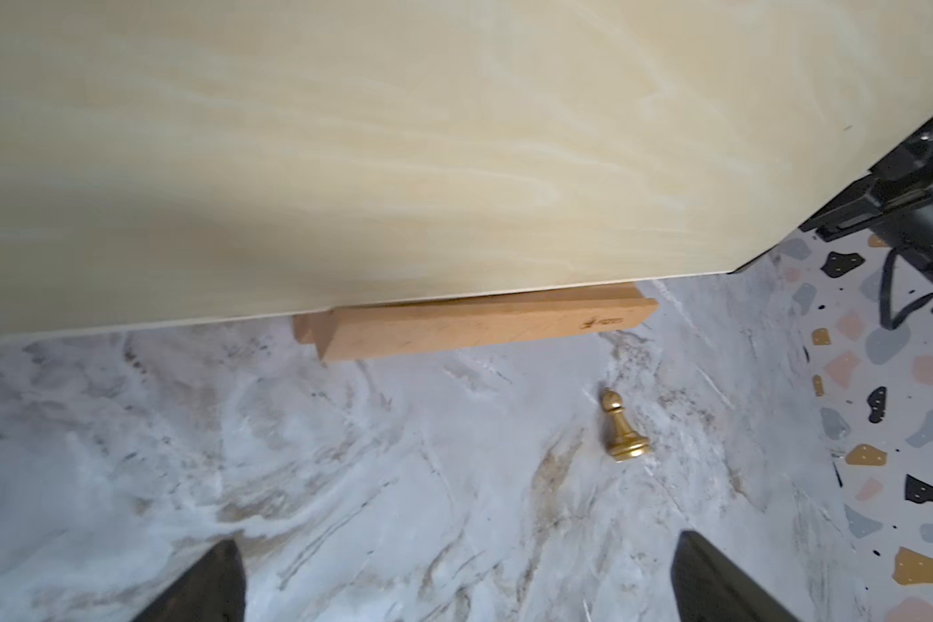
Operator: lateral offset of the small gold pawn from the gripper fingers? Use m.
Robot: 0.11 right
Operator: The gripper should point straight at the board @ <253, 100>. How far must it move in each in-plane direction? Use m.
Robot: 0.04 left, 0.08 up
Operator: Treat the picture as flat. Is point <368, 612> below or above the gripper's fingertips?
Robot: below
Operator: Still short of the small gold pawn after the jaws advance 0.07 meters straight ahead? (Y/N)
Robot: Y
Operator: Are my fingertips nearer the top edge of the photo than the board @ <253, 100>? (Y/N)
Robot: N
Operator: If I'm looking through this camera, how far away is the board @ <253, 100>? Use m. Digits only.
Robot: 0.08
